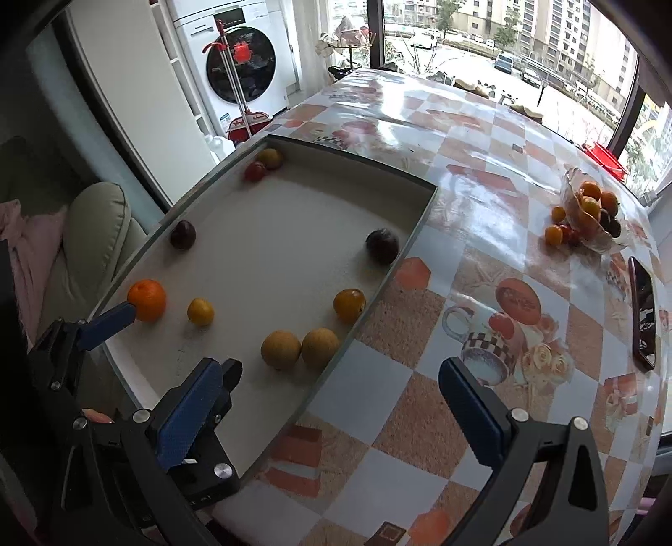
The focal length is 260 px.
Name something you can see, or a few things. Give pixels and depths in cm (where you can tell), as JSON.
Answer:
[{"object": "glass bowl", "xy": [586, 219]}, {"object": "dark phone", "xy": [642, 311]}, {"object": "white tray", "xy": [272, 235], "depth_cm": 23.4}, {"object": "small yellow fruit", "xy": [200, 311], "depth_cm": 18.3}, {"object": "yellow-orange fruit", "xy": [348, 305], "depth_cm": 17.7}]

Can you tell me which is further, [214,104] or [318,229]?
[214,104]

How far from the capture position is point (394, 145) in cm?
29.0

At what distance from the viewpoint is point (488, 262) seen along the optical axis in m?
0.20

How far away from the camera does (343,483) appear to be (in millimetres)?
138

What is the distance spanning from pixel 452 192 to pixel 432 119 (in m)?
0.18

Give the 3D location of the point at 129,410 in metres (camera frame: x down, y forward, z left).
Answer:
(0.114, 0.164, 0.184)

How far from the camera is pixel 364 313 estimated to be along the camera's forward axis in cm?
15.8

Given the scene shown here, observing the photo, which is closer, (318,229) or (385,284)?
(385,284)

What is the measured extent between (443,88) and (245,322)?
58.2 centimetres

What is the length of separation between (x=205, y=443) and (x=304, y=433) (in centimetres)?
8.3

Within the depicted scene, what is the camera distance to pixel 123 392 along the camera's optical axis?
0.565 ft

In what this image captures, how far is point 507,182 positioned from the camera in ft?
0.82

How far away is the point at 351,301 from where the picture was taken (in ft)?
0.58

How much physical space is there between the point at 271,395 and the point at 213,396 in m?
0.08

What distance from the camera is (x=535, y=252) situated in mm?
203

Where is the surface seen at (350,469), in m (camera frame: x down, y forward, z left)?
(0.123, 0.143, -0.014)

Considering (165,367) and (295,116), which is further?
(295,116)
